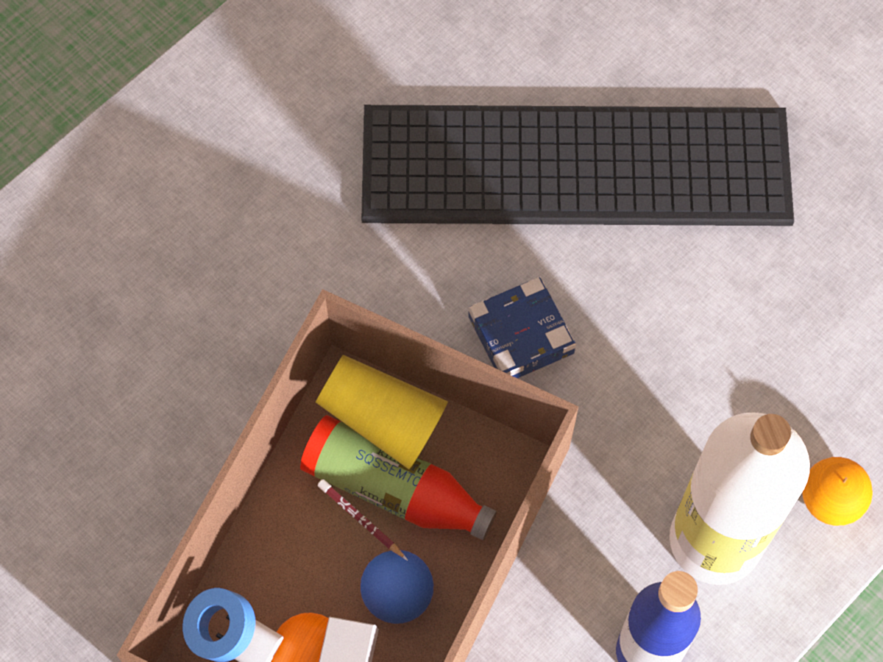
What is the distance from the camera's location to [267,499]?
1773mm

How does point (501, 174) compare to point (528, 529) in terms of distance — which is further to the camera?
point (501, 174)

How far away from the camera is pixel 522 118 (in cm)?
191.1

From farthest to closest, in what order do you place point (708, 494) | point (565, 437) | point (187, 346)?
point (187, 346), point (565, 437), point (708, 494)

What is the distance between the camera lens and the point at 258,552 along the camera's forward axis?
1753mm

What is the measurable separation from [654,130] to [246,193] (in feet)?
1.377

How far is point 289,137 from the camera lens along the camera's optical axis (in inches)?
75.63

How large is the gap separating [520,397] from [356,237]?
0.275 metres

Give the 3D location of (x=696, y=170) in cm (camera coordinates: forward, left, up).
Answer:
(189.0, -25.8, 16.2)

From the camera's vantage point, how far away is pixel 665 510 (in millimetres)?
1774

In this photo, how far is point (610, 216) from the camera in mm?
1874

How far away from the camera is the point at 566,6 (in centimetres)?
198.1

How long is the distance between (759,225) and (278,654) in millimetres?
650

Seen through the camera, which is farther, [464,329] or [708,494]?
[464,329]

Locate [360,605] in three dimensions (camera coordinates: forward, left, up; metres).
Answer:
(1.735, 0.075, -0.255)

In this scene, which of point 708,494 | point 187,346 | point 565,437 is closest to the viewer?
point 708,494

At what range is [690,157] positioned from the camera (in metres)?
1.897

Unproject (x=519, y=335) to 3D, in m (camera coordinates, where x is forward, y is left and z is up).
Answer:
(1.810, -0.075, -0.005)

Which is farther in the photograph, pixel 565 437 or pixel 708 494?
pixel 565 437

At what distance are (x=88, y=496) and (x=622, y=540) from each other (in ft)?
1.663

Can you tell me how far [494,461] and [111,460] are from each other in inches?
14.43

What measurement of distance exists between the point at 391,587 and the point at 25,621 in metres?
0.347

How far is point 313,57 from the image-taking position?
6.418ft
